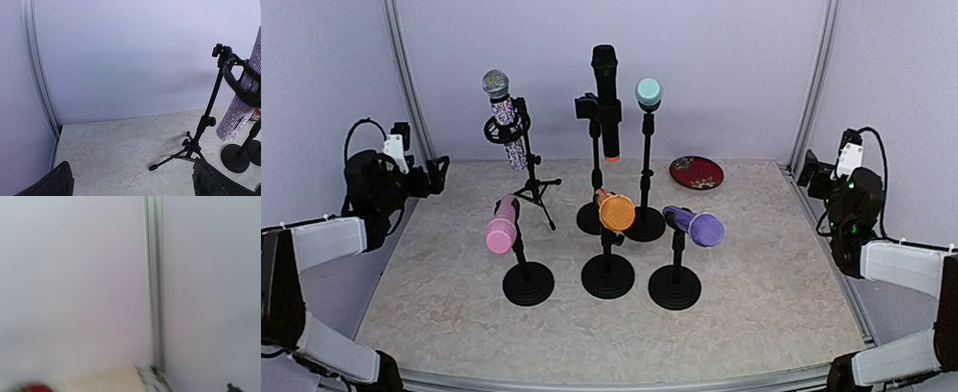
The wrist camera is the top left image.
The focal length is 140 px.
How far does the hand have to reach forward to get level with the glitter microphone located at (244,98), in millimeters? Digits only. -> 48
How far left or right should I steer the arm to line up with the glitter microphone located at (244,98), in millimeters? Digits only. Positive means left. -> -123
